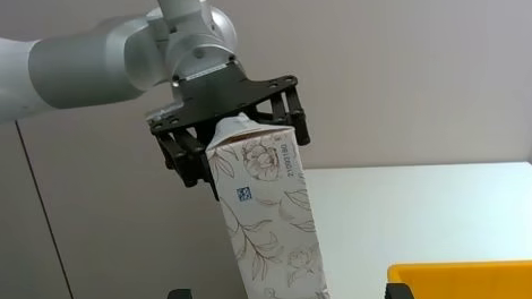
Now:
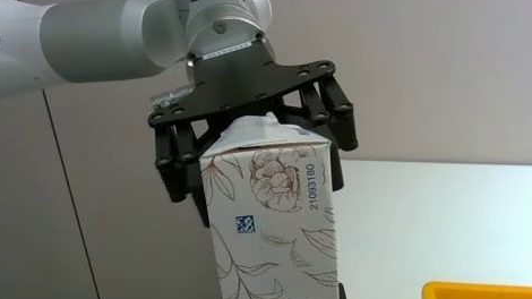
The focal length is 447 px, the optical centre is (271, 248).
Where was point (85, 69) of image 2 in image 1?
[71, 96]
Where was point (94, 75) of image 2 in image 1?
[79, 101]
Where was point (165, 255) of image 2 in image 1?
[144, 272]
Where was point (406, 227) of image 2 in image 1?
[370, 224]
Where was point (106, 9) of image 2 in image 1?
[90, 42]
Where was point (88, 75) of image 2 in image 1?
[74, 101]
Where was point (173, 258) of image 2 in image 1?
[152, 275]
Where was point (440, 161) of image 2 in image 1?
[396, 164]
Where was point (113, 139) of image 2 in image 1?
[87, 164]
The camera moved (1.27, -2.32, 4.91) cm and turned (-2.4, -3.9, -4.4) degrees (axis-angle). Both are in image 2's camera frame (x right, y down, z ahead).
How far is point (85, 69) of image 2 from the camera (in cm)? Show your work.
Same point in image 1: (71, 96)
Lens distortion: small
With the camera's turn undone = (71, 96) rotated by (2.4, 3.9, 4.4) degrees = (116, 66)
Shift in x = 116 − 85 = 31 px
Pixels from centre = 116 − 271 = -155 px
Depth = (focal length × move right − pixels from centre × move ahead) ÷ shift = (447 × 1.27 − (-155) × 4.91) ÷ 31 = (567.69 − (-761.05)) ÷ 31 = 1328.74 ÷ 31 = 42.9 cm
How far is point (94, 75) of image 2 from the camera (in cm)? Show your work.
Same point in image 1: (79, 101)
Lens distortion: small
With the camera's turn undone = (79, 101) rotated by (2.4, 3.9, 4.4) degrees = (124, 71)
Shift in x = 124 − 94 = 30 px
Pixels from centre = 124 − 271 = -147 px
Depth = (focal length × move right − pixels from centre × move ahead) ÷ shift = (447 × 1.27 − (-147) × 4.91) ÷ 30 = (567.69 − (-721.77)) ÷ 30 = 1289.46 ÷ 30 = 43.0 cm
